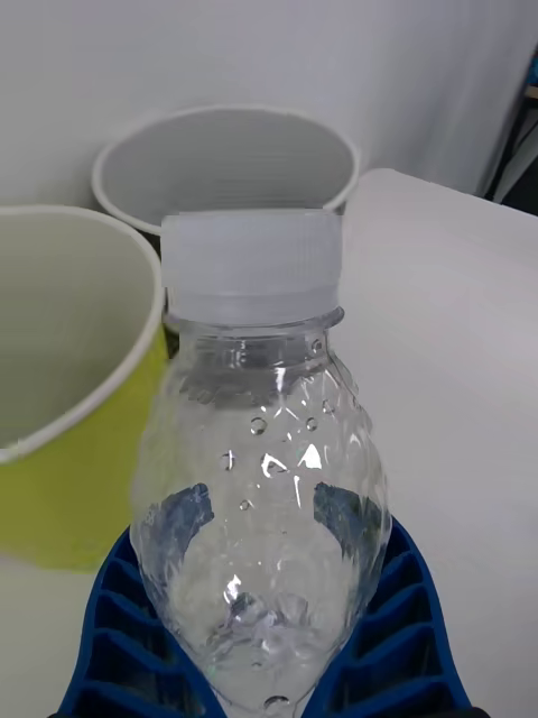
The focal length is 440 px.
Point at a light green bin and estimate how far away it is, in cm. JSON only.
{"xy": [67, 449], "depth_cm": 20.7}
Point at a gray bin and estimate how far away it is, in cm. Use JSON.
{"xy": [224, 158], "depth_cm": 42.7}
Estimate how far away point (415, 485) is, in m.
0.42
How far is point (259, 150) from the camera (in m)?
0.43
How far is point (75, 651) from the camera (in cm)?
33.5
